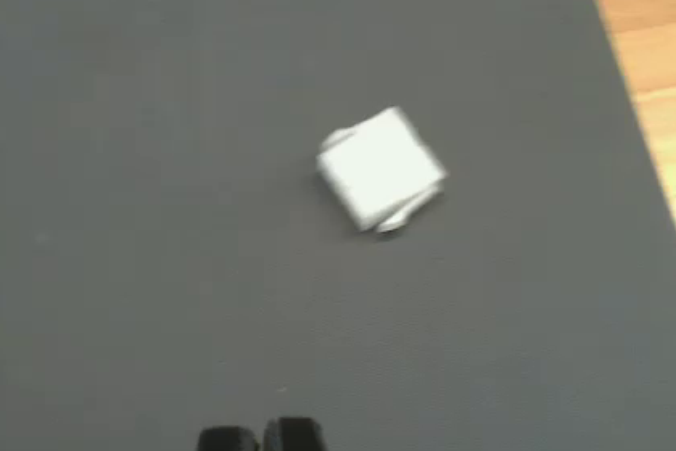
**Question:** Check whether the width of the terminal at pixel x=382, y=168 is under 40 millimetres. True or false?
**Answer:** true

